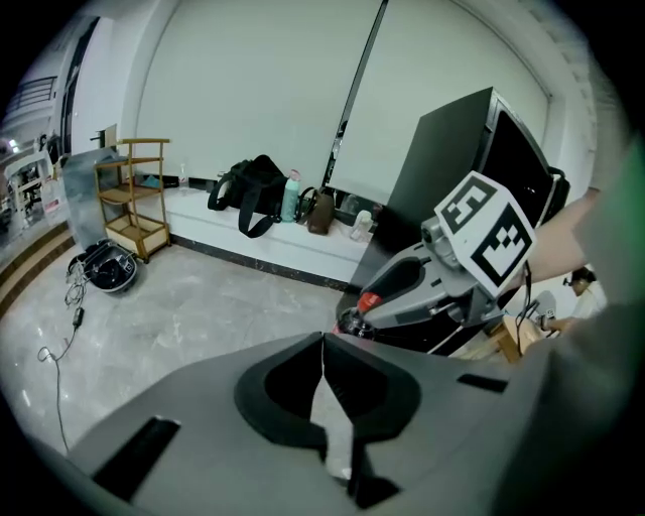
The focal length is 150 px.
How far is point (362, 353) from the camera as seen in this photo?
7.3 centimetres

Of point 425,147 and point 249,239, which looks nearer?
point 425,147

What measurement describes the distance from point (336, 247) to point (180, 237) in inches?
46.37

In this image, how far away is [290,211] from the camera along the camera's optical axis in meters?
0.832

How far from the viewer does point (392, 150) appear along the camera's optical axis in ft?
2.462

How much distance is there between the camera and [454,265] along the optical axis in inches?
4.52

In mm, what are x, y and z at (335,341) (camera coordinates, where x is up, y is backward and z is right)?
(-56, -94, 9)

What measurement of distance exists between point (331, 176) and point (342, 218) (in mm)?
309

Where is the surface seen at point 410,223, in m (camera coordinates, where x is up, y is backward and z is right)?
(0.105, -0.421, 0.270)

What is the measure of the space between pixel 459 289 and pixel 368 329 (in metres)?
0.112

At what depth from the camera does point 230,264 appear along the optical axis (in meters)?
0.998

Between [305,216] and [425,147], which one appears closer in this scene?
[425,147]

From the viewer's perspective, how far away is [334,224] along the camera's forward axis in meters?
1.030

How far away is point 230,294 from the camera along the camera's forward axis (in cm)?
80.0

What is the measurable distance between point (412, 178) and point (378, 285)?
455 mm

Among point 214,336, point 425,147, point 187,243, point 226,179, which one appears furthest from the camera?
point 187,243

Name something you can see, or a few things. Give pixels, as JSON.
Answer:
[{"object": "wooden shelf rack", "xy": [125, 186]}]

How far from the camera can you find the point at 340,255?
0.913 m
